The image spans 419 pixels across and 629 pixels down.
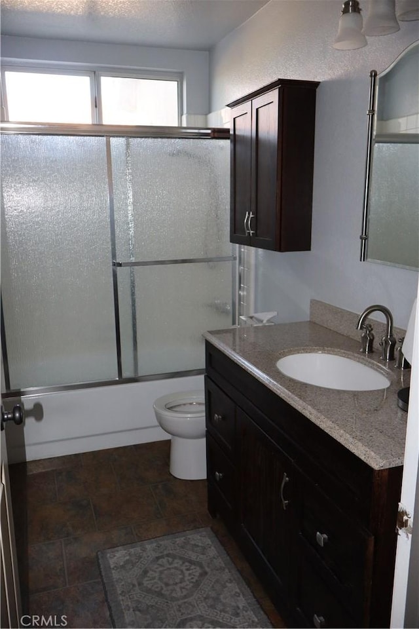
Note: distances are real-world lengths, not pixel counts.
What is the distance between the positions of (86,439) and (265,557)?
5.21 ft

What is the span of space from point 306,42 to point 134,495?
230 centimetres

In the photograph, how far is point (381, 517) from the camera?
1.17 metres

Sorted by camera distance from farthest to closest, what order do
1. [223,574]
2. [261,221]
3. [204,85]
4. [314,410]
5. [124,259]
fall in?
1. [204,85]
2. [124,259]
3. [261,221]
4. [223,574]
5. [314,410]

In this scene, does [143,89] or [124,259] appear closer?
[124,259]

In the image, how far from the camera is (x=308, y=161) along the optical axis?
2.32 meters

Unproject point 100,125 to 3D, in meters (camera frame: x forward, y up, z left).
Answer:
(2.79, 1.02, 0.59)

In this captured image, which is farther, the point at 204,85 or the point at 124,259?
the point at 204,85

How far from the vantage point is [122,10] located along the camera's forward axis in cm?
287

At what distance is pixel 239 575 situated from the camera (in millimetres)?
2014

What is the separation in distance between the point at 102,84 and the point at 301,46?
5.91 ft

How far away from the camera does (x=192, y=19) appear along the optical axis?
3.04 metres

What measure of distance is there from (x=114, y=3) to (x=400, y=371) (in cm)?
240

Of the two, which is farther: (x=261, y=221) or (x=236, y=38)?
(x=236, y=38)

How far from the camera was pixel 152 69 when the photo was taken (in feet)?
12.1

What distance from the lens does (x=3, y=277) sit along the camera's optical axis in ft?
9.25

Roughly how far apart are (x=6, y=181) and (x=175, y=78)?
1688 millimetres

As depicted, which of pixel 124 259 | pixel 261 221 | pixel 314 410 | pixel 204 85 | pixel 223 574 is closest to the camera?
pixel 314 410

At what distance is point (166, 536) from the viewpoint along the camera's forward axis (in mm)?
2264

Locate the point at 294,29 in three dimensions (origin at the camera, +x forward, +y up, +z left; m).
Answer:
(2.45, 1.35, -0.40)

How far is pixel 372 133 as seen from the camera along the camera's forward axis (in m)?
1.93

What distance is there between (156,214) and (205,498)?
5.22ft

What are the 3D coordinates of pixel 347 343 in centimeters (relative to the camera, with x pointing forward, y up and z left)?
(207, -11, -55)
